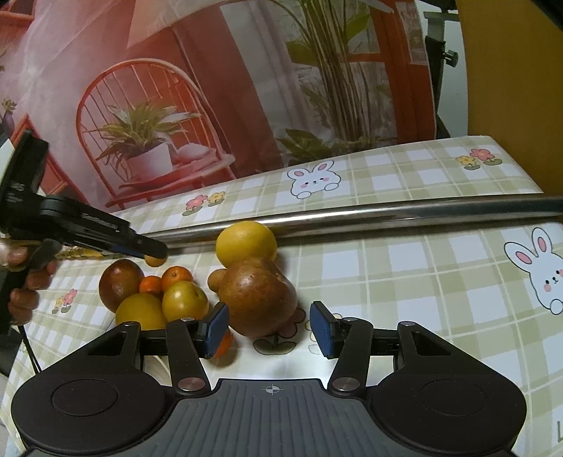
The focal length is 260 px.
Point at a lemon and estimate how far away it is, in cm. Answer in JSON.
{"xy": [243, 240], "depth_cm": 23.8}
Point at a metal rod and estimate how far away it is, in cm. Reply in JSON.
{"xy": [487, 208], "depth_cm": 19.2}
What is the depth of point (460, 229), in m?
0.213
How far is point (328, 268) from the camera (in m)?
0.244
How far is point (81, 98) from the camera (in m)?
0.464
